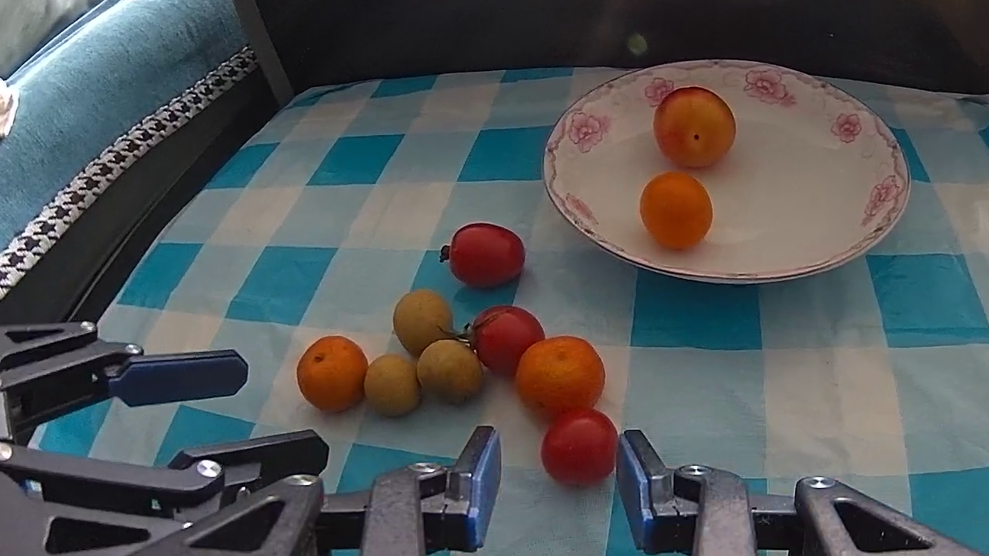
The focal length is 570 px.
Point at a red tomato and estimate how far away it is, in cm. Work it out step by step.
Position in the image: (582, 439)
Opposite edges: (579, 409), (579, 485)
Span in pixels = 485 - 409 = 76 px
Physical span: about 2.7 cm
Depth = focal length * physical span / span in pixels = 570 * 2.7 / 76 = 20.2 cm
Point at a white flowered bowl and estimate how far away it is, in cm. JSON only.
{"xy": [811, 184], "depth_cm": 27.1}
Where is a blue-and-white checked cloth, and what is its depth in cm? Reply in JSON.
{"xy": [947, 373], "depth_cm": 19.6}
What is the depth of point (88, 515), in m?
0.09
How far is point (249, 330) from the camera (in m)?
0.28
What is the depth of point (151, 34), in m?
0.36
